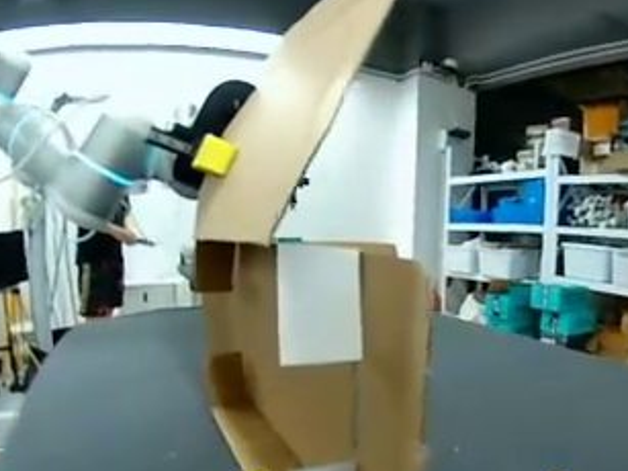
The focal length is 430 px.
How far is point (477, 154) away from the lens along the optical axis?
13.092 feet

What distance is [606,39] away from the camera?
98.33 inches

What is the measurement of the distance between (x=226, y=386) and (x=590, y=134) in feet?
9.899

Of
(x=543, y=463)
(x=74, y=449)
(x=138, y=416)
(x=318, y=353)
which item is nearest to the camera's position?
(x=318, y=353)

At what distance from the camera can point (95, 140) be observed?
1.686 ft

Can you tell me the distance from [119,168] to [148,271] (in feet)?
8.409

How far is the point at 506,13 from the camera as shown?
3066mm

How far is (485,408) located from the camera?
33.2 centimetres

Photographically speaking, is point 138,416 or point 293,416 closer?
point 293,416

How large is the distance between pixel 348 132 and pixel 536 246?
6.309 feet

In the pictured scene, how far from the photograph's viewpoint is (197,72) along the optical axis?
3250 millimetres

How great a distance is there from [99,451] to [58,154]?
42.6 centimetres

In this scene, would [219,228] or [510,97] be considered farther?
[510,97]

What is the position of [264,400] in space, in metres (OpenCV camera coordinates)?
(-0.041, 0.125, 0.315)

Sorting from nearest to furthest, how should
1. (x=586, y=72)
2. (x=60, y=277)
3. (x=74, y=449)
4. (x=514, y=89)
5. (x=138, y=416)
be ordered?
1. (x=74, y=449)
2. (x=138, y=416)
3. (x=60, y=277)
4. (x=586, y=72)
5. (x=514, y=89)

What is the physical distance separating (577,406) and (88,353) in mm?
597

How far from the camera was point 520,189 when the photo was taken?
3067 mm

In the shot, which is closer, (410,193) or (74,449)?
(74,449)

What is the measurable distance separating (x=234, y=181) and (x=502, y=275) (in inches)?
122.68

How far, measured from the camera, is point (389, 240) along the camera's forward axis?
4.000 meters

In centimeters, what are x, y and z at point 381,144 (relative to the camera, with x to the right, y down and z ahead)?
(60.5, -86.8, 396.6)

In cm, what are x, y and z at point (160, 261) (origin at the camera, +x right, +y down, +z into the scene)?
(-109.8, 14.1, 292.6)

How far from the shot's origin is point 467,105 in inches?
157.89
